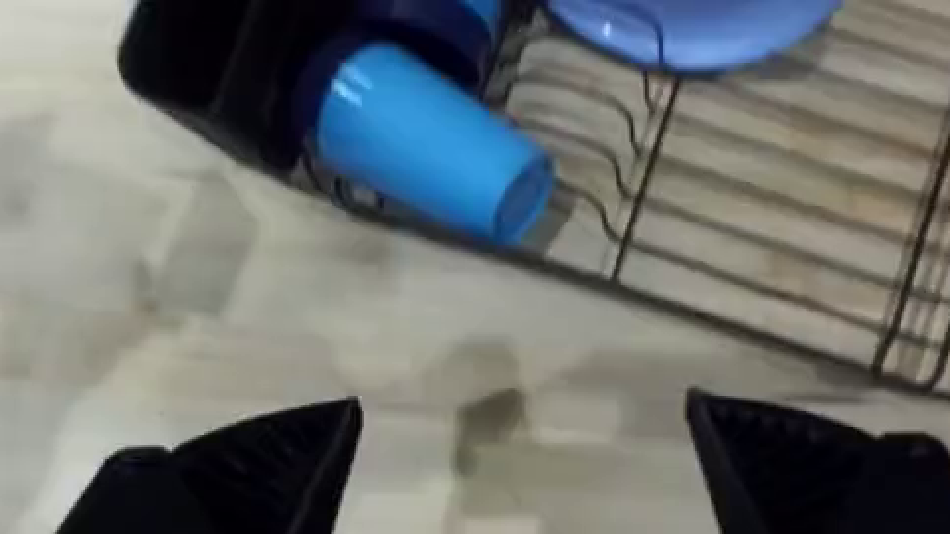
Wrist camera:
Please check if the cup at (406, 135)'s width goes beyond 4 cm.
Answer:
Yes
